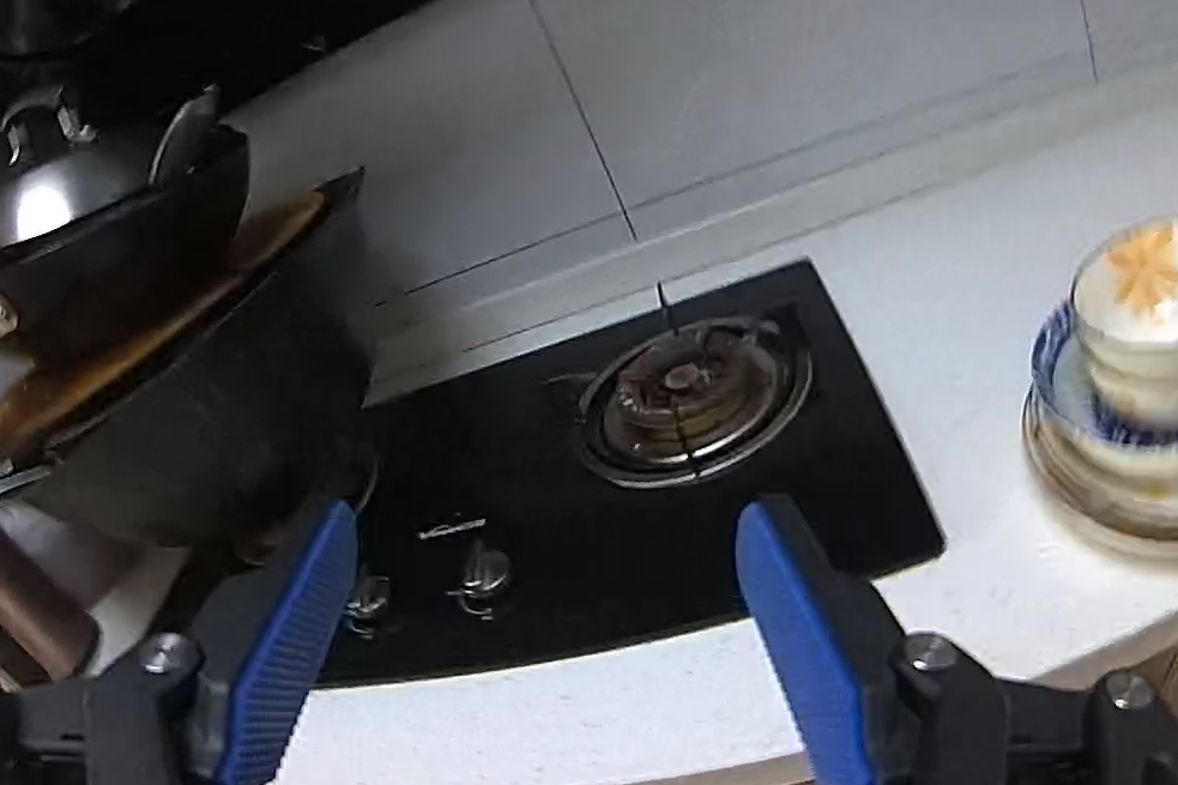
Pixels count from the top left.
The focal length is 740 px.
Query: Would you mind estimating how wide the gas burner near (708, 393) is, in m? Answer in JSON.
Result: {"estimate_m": 0.204}
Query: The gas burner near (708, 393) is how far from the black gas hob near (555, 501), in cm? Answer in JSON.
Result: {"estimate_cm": 14.4}
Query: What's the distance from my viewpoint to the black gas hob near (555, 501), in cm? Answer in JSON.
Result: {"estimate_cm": 55.6}
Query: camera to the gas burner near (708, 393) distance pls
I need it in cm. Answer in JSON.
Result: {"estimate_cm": 55.8}
